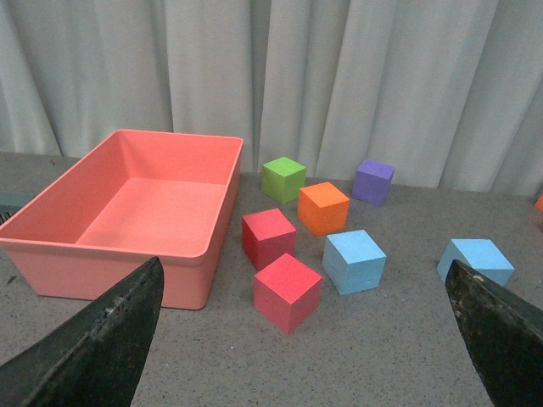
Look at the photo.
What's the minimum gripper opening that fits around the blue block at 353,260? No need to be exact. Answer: 9 centimeters
